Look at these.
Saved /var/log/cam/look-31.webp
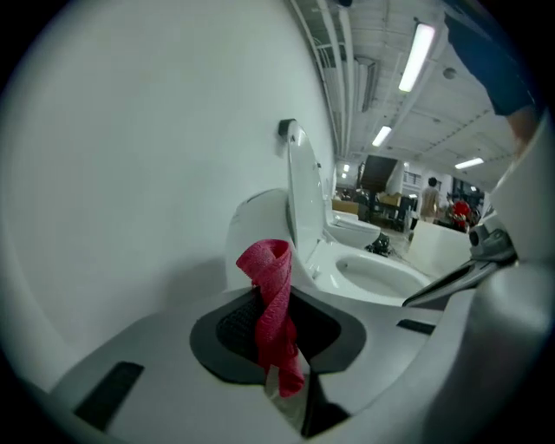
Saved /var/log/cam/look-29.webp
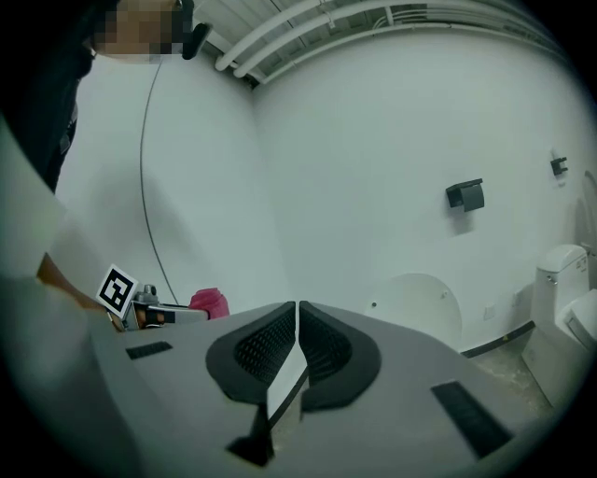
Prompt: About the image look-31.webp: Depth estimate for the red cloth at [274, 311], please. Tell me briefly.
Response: 0.080 meters from the camera.

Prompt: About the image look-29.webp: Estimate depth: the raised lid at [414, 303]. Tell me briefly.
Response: The camera is 0.367 meters from the raised lid at [414, 303].

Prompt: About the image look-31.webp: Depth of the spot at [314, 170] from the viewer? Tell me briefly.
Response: I'd estimate 0.433 meters.

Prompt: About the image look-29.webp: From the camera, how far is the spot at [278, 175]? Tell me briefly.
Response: Somewhere near 0.963 meters.

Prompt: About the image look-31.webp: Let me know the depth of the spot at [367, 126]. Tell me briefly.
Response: Roughly 2.351 meters from the viewpoint.

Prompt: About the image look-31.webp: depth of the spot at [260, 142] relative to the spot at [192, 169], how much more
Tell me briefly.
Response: I'd say 0.254 meters.

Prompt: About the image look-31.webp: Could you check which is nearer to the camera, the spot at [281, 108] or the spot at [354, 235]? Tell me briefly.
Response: The closer one is the spot at [281, 108].

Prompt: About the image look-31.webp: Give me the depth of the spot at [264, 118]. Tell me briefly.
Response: The spot at [264, 118] sits about 0.585 meters away.

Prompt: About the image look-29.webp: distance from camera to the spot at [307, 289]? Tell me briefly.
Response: Roughly 0.898 meters from the viewpoint.

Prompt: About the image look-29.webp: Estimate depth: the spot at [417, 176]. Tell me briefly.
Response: I'd estimate 0.558 meters.

